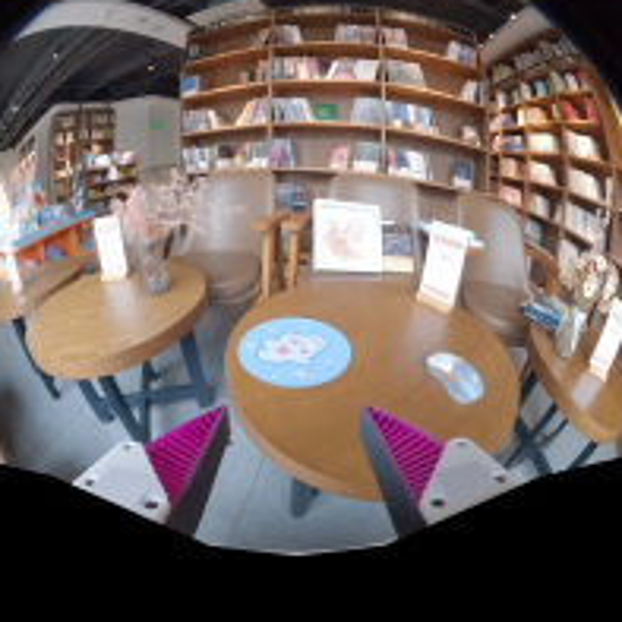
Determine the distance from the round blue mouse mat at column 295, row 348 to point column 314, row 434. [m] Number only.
0.19
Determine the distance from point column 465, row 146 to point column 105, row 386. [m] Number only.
2.56
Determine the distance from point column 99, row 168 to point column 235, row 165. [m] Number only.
3.65
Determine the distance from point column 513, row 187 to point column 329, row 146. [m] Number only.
2.61
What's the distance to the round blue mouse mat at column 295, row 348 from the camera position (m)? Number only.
0.50
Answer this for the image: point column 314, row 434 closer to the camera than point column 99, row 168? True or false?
True
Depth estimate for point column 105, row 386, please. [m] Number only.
0.51
